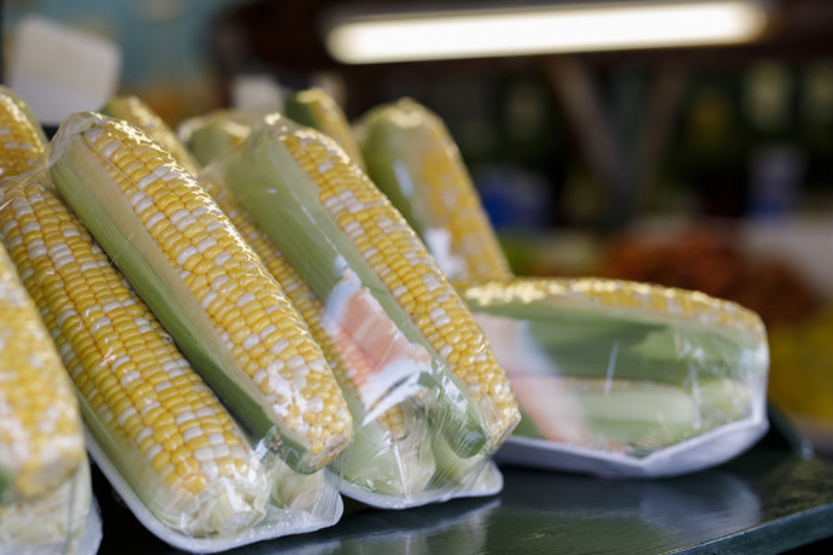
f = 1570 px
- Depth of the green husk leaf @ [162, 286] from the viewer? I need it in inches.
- roughly 24.5 inches
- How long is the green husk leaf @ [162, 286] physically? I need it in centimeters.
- roughly 16.5 centimeters
